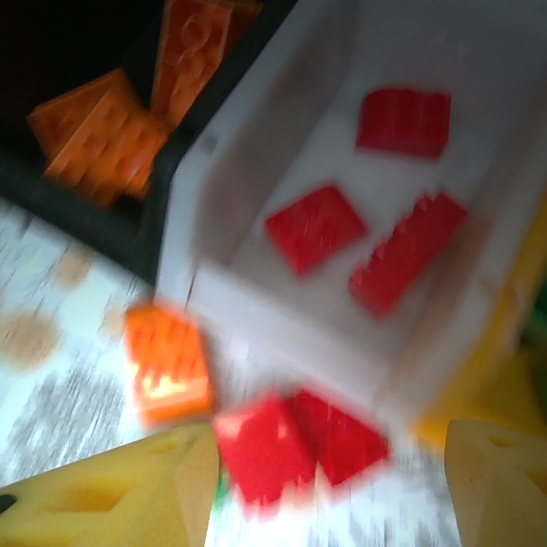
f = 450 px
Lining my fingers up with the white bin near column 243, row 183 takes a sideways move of 3.7 centimetres left.
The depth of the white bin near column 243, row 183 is 19.6 centimetres.
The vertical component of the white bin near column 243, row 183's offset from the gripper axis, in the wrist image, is 2.5 centimetres up.
